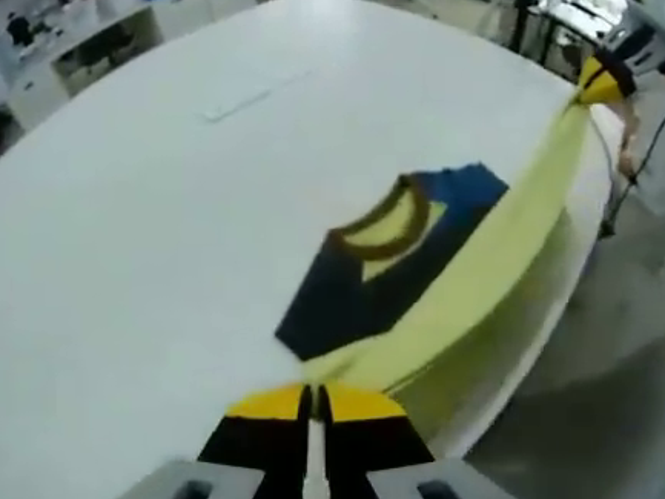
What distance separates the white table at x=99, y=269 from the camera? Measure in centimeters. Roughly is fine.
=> 35
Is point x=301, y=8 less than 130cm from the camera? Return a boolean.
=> true
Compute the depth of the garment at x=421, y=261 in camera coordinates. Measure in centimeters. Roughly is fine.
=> 33
